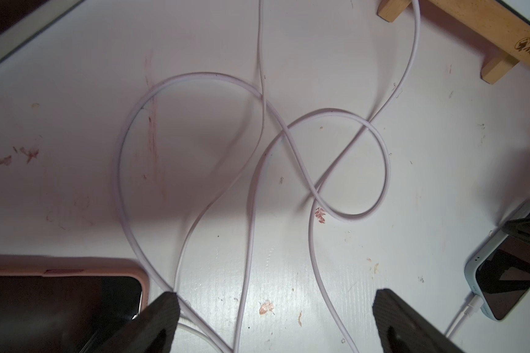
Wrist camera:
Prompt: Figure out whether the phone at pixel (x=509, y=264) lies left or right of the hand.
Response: right

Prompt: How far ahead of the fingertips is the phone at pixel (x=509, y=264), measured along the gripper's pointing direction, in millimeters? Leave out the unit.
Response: 114

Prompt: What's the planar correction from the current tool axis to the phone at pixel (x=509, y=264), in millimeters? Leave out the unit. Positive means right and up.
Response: (276, -103)

